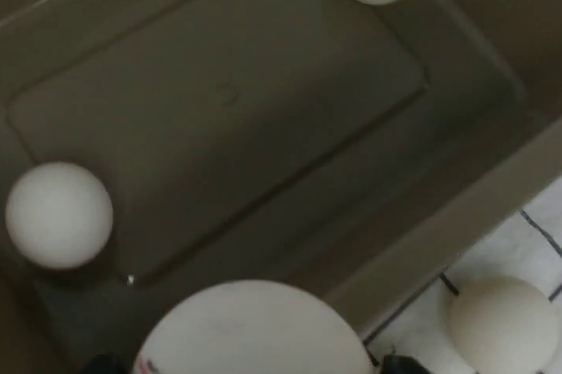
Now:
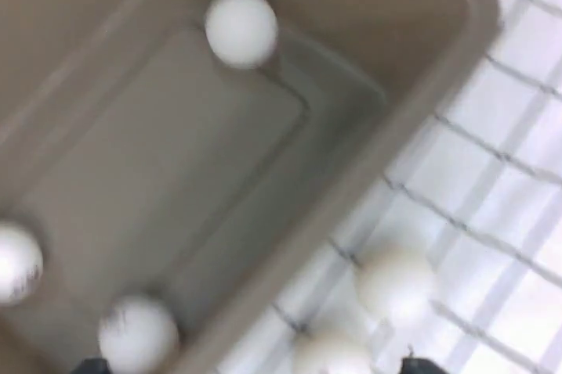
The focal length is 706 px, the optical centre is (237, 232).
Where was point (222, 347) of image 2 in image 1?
hidden
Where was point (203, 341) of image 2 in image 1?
hidden
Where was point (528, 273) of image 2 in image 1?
out of view
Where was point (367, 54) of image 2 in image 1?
[517, 39]
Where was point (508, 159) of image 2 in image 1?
out of view
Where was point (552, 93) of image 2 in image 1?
out of view
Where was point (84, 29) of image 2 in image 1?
out of view
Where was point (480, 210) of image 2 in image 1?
out of view
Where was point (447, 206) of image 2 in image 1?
out of view
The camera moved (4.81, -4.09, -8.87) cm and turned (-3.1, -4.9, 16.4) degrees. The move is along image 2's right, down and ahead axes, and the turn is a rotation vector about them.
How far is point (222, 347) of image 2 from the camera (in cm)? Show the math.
In image 1: hidden, so can't triangulate
Estimated depth ≈ 28.2 cm
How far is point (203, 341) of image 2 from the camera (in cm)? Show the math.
In image 1: hidden, so can't triangulate
Estimated depth ≈ 28.5 cm
